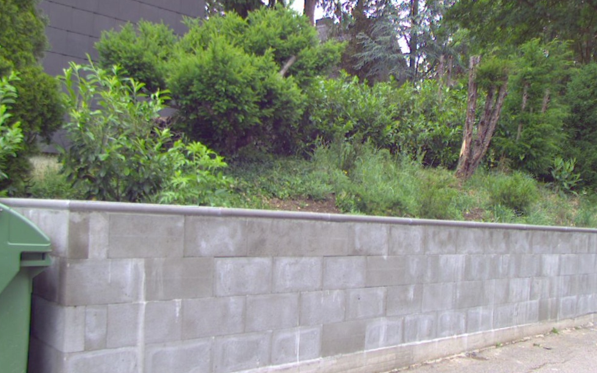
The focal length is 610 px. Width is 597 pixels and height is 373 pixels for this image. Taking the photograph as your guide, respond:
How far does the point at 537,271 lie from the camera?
6778 millimetres

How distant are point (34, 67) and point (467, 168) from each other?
7773 millimetres

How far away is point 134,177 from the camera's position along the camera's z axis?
16.9 feet

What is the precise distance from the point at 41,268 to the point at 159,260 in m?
0.70

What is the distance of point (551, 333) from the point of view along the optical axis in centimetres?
681

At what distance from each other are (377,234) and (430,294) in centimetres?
94

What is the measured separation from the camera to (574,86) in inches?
548

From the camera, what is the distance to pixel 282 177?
23.5 ft

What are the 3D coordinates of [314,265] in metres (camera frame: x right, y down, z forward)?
(0.12, 0.56, 4.47)

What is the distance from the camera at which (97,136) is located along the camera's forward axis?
16.3ft

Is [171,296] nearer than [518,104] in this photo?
Yes

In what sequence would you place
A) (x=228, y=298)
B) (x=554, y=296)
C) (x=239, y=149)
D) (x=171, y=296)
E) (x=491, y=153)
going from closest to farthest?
1. (x=171, y=296)
2. (x=228, y=298)
3. (x=554, y=296)
4. (x=239, y=149)
5. (x=491, y=153)

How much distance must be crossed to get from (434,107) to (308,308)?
8.20 meters

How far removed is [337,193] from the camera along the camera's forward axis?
735 centimetres

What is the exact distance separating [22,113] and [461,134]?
8660 mm

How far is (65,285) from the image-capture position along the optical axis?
129 inches

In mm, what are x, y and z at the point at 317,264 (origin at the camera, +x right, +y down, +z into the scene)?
(141, 560, 4526)

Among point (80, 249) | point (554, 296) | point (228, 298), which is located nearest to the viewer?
point (80, 249)

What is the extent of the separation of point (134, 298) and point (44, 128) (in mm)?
2331

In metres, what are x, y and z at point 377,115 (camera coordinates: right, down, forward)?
(1.34, -1.15, 10.44)

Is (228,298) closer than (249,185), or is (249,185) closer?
(228,298)

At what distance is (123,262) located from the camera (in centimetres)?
346

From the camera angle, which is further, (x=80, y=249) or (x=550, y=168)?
(x=550, y=168)
